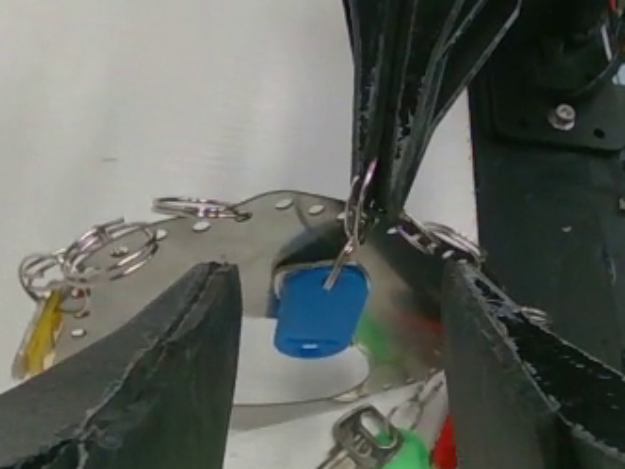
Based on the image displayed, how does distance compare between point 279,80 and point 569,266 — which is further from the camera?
point 279,80

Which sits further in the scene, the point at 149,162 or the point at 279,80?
the point at 279,80

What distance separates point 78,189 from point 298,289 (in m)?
0.180

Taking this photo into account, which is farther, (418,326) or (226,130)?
(226,130)

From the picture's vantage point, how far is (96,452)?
0.069 m

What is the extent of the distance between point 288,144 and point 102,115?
0.282 feet

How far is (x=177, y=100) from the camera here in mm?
386

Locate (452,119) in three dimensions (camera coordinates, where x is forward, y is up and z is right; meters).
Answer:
(0.406, 0.058, 0.071)

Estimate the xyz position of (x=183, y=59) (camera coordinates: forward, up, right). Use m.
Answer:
(0.400, 0.086, -0.063)

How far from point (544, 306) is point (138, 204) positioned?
0.596ft

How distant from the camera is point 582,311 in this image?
35.8 cm

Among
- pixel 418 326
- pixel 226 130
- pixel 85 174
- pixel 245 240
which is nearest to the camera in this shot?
pixel 245 240

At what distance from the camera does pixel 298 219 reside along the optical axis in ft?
0.646

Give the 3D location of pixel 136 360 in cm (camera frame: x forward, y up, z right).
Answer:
(9.7, -1.5, -2.0)

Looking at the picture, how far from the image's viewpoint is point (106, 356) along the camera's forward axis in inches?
3.96

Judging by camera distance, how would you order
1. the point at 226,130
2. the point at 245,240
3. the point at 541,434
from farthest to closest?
the point at 226,130
the point at 245,240
the point at 541,434

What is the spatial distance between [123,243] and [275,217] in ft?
0.120

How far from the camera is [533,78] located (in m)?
0.418

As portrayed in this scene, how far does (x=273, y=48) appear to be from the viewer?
1.355ft

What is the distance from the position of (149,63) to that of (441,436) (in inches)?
8.66

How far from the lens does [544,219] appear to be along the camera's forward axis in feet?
1.251

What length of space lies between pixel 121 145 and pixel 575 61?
23.9 centimetres

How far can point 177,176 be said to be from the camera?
0.364 m
